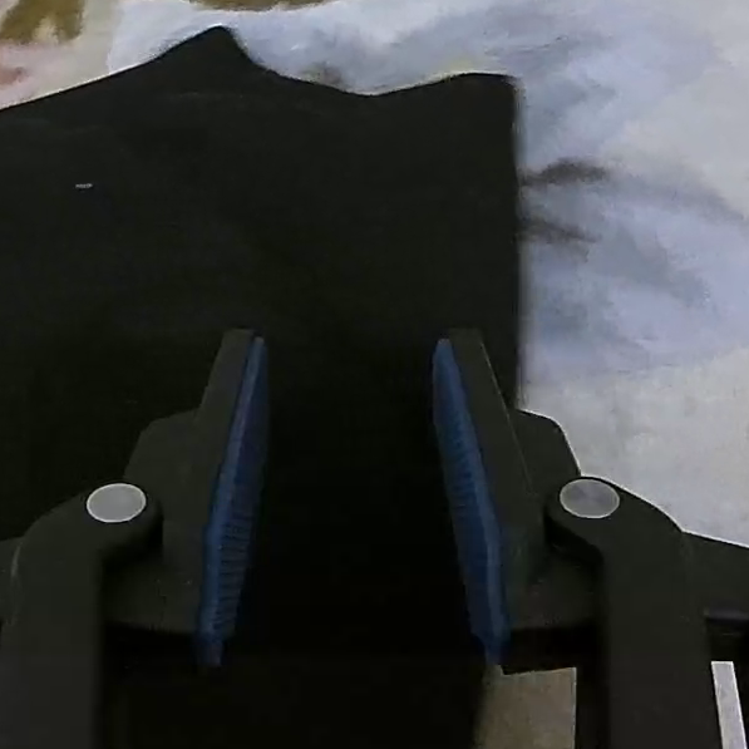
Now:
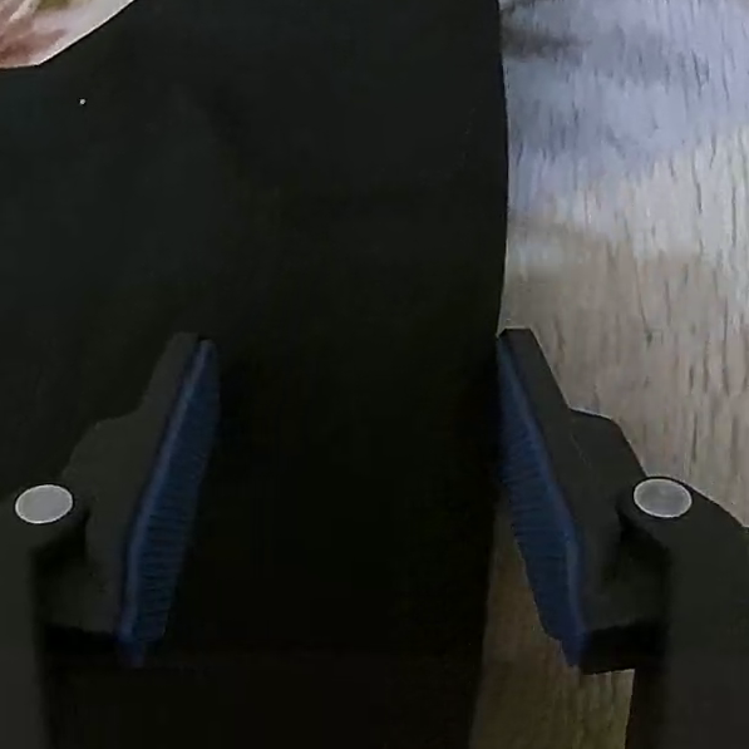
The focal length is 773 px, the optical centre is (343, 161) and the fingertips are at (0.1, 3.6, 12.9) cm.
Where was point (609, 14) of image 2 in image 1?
[618, 216]
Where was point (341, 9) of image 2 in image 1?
[368, 154]
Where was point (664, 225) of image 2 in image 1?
[656, 428]
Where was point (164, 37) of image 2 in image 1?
[177, 136]
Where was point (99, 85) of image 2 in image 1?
[108, 170]
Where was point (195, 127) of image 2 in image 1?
[207, 243]
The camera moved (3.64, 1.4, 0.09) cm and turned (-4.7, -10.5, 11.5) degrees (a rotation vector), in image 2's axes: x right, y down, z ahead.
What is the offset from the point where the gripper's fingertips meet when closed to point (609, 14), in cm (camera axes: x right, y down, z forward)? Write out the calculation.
In image 1: (618, 216)
Lens distortion: noticeable, but triangulation still works here
With the camera's turn undone = (618, 216) rotated by (4.7, 10.5, -11.5) degrees = (790, 79)
Parallax in x = 790 − 609 = 181 px
Pixels from centre = 790 − 343 = 447 px
Depth = (focal length × move right − pixels from centre × move ahead) ÷ parallax = (773 × 3.64 − 447 × 0.09) ÷ 181 = (2813.72 − 40.23) ÷ 181 = 2773.49 ÷ 181 = 15.3 cm
Right of the camera ≈ 5.6 cm
Down from the camera ≈ -3.1 cm
From the fingertips = (right, down, depth) − fingertips = (5.6, -3.1, 15.3) − (0.1, 3.6, 12.9) = (5.5, -6.7, 2.4) cm
Between the fingers? no
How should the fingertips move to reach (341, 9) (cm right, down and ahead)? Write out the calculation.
In image 1: (368, 154)
Lens distortion: small
With the camera's turn undone = (368, 154) rotated by (4.7, 10.5, -11.5) degrees = (503, 70)
Parallax in x = 503 − 341 = 162 px
Pixels from centre = 503 − 343 = 160 px
Depth = (focal length × move right − pixels from centre × move ahead) ÷ parallax = (773 × 3.64 − 160 × 0.09) ÷ 162 = (2813.72 − 14.4) ÷ 162 = 2799.32 ÷ 162 = 17.3 cm
Right of the camera = (x − centre x) × depth ÷ focal length = (341 − 343) × 17.3 ÷ 773 = 0.0 cm
Down from the camera = (y − centre y) × depth ÷ focal length = (9 − 161) × 17.3 ÷ 773 = -3.4 cm
From the fingertips = (right, down, depth) − fingertips = (0.0, -3.4, 17.3) − (0.1, 3.6, 12.9) = (-0.1, -7.0, 4.4) cm
Between the fingers? no
